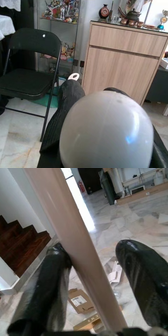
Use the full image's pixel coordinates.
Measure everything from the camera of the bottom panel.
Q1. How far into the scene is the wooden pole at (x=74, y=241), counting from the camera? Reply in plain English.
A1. I'd say 8.7 centimeters.

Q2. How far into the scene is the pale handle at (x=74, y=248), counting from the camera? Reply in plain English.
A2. I'd say 8.9 centimeters.

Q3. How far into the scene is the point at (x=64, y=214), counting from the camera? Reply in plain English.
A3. I'd say 8.2 centimeters.

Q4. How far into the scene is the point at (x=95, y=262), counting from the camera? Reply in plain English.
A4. I'd say 9.5 centimeters.

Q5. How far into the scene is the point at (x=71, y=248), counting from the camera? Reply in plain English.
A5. I'd say 8.9 centimeters.

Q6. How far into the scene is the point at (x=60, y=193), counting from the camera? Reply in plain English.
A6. I'd say 7.9 centimeters.

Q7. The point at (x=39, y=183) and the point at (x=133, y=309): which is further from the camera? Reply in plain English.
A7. Looks like the point at (x=133, y=309).

